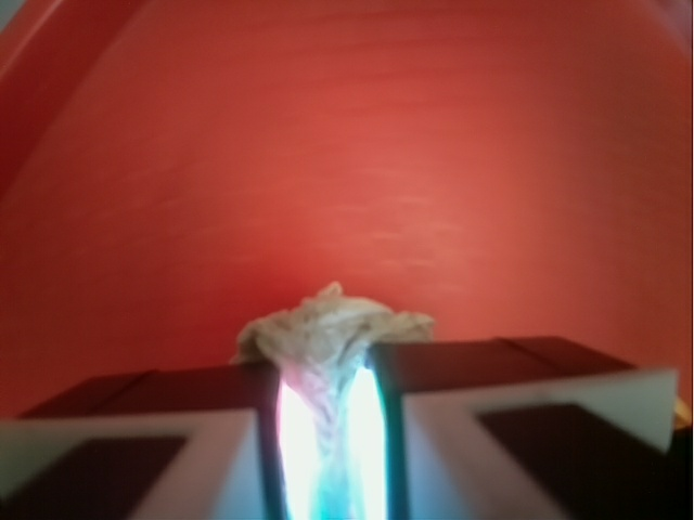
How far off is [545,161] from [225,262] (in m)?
0.095

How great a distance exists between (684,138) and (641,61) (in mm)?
30

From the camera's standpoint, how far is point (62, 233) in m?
0.089

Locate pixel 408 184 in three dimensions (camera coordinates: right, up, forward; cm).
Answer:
(2.1, 2.2, 9.6)

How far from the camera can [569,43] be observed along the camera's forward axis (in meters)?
0.099

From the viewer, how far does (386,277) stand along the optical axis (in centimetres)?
9.7

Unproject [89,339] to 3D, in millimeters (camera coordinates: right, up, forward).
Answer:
(-63, -20, 90)

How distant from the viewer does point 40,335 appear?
0.089 meters

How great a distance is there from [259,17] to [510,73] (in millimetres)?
70

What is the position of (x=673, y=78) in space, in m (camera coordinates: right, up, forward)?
(0.116, 0.063, 0.104)

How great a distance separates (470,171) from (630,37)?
7.5 centimetres

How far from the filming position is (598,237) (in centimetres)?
10.4

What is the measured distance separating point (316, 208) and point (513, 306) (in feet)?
0.208

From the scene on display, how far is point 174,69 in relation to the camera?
0.287 feet

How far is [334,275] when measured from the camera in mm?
96

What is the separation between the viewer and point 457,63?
95mm

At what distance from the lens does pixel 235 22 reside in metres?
0.088

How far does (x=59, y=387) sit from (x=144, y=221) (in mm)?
51
